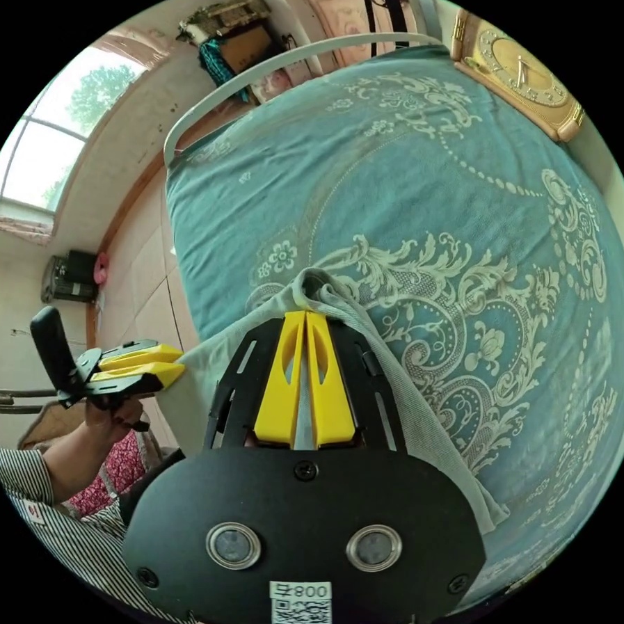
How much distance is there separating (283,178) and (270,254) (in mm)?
151

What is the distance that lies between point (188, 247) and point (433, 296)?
442 millimetres

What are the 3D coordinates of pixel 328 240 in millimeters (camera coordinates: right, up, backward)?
(23, 101, -266)

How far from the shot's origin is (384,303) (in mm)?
236

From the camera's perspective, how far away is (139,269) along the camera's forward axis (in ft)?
5.30

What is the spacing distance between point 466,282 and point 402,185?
0.17m

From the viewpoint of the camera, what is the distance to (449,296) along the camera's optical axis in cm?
21.3

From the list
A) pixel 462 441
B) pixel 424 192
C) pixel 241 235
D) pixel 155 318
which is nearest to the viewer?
pixel 462 441

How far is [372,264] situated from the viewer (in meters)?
0.24

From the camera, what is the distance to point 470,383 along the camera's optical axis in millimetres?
192

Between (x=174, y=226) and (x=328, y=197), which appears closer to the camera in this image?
(x=328, y=197)

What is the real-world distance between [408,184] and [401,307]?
18.8cm

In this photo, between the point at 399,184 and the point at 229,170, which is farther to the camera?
the point at 229,170

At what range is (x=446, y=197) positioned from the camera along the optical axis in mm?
218

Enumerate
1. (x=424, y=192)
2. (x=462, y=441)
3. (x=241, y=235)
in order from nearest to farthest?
(x=462, y=441) → (x=424, y=192) → (x=241, y=235)

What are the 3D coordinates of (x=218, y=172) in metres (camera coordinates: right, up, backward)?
(-0.208, 0.321, -0.349)

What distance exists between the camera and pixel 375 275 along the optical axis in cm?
24.3

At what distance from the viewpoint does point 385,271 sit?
9.44 inches

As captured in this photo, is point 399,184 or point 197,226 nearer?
point 399,184

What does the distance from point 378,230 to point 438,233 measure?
0.09 metres

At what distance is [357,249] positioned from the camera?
0.828 ft

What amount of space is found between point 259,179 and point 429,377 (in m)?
0.43

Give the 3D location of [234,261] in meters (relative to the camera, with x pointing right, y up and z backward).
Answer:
(-0.130, 0.086, -0.307)
